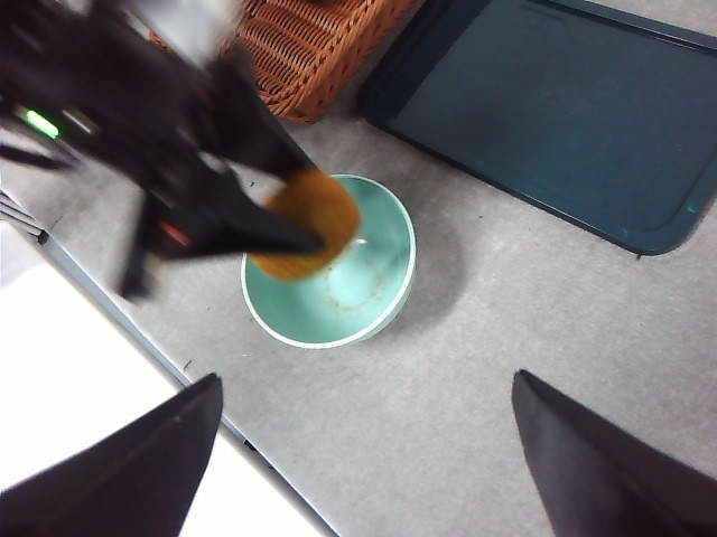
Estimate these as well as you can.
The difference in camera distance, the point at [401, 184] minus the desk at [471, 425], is seventy-two millimetres.
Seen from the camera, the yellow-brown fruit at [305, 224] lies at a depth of two hundred sixty-two millimetres.
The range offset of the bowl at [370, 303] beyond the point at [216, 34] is one hundred forty-eight millimetres.
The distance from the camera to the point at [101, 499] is seventy-six millimetres.
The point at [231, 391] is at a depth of three hundred seventy-three millimetres.
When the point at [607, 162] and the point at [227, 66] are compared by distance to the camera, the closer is the point at [227, 66].
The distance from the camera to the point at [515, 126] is three hundred seventy-three millimetres.
